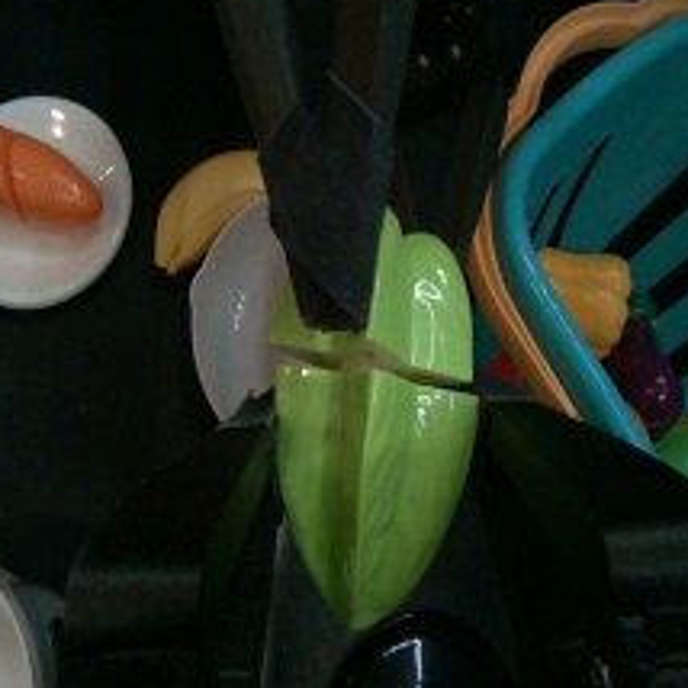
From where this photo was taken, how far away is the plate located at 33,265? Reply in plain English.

Around 26.3 cm.

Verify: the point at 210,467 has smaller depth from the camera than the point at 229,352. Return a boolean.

True

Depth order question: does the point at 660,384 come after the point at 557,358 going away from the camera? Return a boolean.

True

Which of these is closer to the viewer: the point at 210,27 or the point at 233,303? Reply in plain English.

Looks like the point at 233,303.

